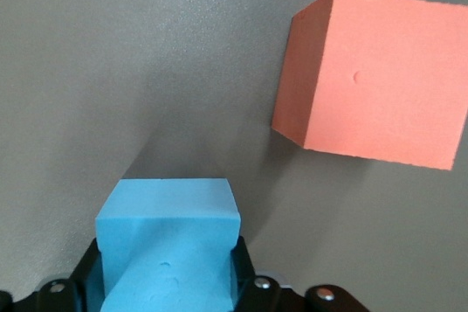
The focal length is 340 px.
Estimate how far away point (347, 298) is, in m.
0.104
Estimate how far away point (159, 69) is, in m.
0.183
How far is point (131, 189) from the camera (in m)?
0.174
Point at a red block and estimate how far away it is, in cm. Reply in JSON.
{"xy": [374, 79], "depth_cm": 12.8}
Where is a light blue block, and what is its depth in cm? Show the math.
Pixel: (168, 232)
Edges: (102, 258), (229, 258)
Apparent size = 229 - 102 = 127 px
True size ≈ 5.3 cm
Depth = focal length × true size / apparent size = 340 × 5.3 / 127 = 14.2 cm
